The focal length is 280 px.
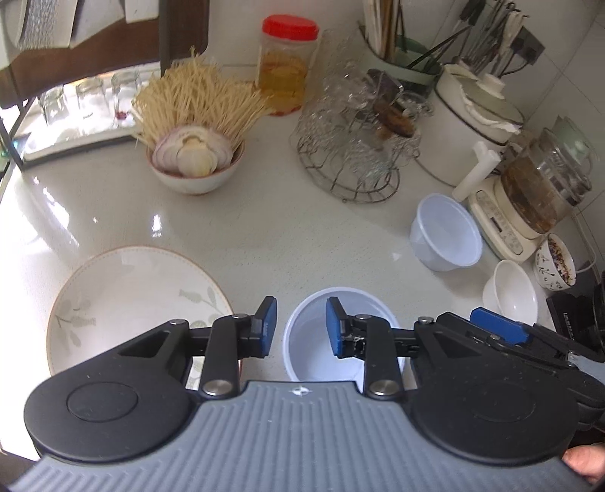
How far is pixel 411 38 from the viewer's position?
460mm

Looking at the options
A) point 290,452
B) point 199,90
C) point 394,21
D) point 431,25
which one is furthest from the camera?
point 431,25

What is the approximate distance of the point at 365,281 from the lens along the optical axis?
33.3 centimetres

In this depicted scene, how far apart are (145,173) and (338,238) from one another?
27.3 cm

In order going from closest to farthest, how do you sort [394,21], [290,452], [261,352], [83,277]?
[290,452] < [261,352] < [83,277] < [394,21]

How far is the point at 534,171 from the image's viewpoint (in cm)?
35.3

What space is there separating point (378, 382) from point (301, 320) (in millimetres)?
198

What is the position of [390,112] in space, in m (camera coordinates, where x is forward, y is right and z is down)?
(0.300, 0.104, -0.147)

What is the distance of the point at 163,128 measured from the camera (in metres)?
0.27

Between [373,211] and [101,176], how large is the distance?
39.1 cm

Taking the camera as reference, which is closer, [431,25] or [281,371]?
[281,371]

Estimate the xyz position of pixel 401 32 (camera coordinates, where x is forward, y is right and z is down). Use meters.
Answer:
(0.400, 0.184, -0.379)

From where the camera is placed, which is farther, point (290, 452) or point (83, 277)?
point (83, 277)

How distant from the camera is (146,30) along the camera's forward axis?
0.894 feet

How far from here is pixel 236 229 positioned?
1.072ft

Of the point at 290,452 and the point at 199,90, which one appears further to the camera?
the point at 199,90

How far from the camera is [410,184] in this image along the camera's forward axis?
1.475ft

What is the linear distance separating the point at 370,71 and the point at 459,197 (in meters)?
0.25

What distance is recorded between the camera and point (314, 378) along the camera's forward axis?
258mm

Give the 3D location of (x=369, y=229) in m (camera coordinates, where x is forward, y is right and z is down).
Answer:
(0.375, 0.091, -0.010)

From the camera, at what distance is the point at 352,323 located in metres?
0.11

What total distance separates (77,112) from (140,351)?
0.48 m

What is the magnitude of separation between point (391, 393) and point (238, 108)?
32.1 centimetres
